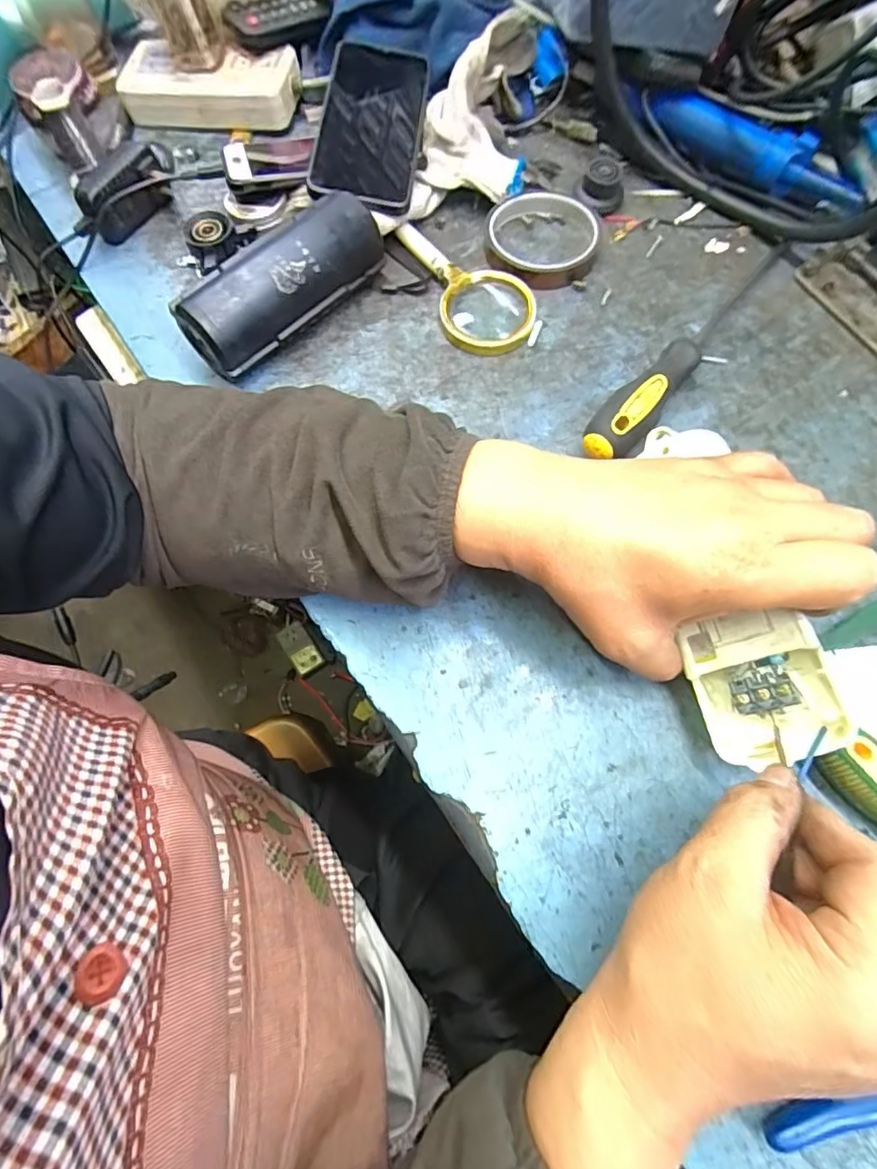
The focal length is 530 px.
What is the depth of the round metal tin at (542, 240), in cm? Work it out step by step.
Endpoints: (485, 240), (600, 240)
Actual span ≈ 9.0 cm
Apparent span = 600 - 485 = 115 px
Distance = focal length * actual span / apparent span = 530 * 9.0 / 115 = 41.5 cm
